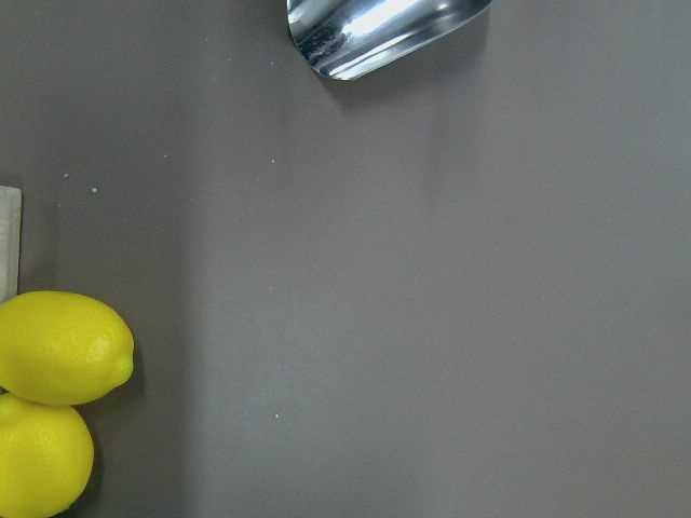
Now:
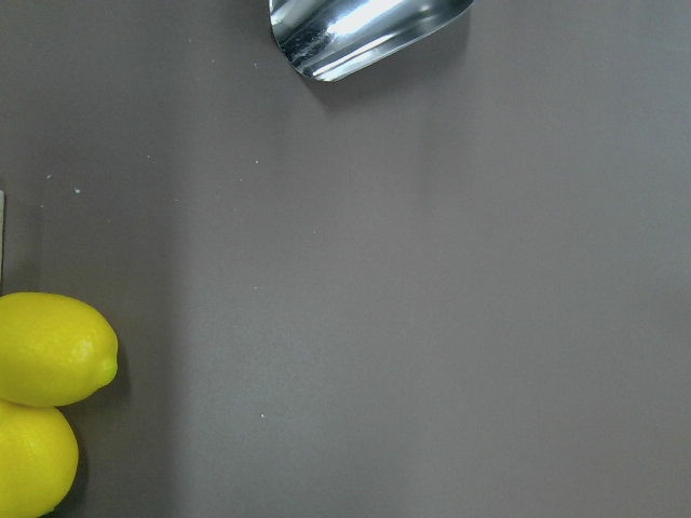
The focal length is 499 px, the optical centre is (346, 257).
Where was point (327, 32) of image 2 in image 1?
[344, 31]
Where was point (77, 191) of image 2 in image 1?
[93, 190]
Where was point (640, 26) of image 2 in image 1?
[660, 25]
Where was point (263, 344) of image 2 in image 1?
[278, 344]
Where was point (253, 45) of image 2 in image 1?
[269, 44]
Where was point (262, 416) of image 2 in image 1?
[277, 416]
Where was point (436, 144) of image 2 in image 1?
[453, 143]
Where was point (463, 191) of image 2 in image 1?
[480, 191]
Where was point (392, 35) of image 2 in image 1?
[409, 34]
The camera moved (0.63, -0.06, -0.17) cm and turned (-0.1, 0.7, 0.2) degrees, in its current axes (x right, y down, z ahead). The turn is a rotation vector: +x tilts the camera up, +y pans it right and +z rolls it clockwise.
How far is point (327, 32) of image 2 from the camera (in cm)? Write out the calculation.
Same point in image 1: (344, 31)
Lens distortion: small
Without the rotation = (344, 31) rotated by (0.1, -0.7, -0.2) degrees = (337, 30)
Shift in x = 337 - 327 = 10 px
Pixels from centre = 337 - 346 = -9 px
Depth = (focal length * move right - pixels from centre * move ahead) / shift = (499 * 0.63 - (-9) * (-0.17)) / 10 = (314.37 - 1.53) / 10 = 312.84 / 10 = 31.3 cm
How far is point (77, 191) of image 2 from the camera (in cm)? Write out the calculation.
Same point in image 1: (93, 190)
Lens distortion: small
Without the rotation = (93, 190) rotated by (0.1, -0.7, -0.2) degrees = (85, 190)
Shift in x = 85 - 77 = 8 px, too small to triangulate
Depth by eye ~ 32.8 cm
